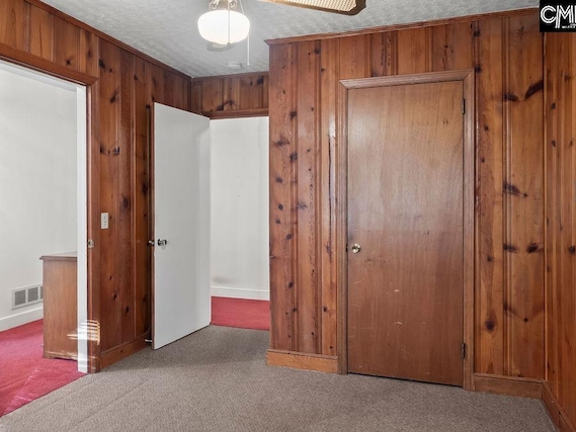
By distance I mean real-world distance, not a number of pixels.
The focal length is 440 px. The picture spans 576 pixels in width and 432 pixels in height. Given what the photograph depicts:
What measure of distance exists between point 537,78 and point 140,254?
3.17 metres

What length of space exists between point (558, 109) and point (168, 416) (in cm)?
282

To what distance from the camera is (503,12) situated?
283 centimetres

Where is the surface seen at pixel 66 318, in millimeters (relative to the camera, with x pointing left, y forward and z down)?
(1708, 3334, 788)

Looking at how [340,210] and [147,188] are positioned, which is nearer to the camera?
[340,210]

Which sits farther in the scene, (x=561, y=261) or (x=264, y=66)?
(x=264, y=66)

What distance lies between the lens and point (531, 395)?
2.82 meters

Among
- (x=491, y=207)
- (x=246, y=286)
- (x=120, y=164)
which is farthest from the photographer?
(x=246, y=286)

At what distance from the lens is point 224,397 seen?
276cm

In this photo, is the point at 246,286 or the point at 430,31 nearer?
the point at 430,31

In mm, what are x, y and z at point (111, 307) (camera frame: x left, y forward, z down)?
(1353, 3332, 700)

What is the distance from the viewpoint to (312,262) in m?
3.25

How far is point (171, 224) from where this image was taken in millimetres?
3783

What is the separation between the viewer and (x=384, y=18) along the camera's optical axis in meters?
2.89

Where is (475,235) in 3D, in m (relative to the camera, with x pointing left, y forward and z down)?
(-1.23, 2.92, 0.13)

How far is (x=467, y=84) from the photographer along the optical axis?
2.91 meters

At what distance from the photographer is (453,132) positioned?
2.94 m

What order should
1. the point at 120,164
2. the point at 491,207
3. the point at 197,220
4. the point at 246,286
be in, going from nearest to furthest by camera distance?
the point at 491,207
the point at 120,164
the point at 197,220
the point at 246,286

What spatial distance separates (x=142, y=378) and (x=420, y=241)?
2.14 metres

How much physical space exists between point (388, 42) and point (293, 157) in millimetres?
1030

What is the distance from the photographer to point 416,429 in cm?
240

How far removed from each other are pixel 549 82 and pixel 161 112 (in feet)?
9.15

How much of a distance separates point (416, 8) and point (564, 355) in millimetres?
2176
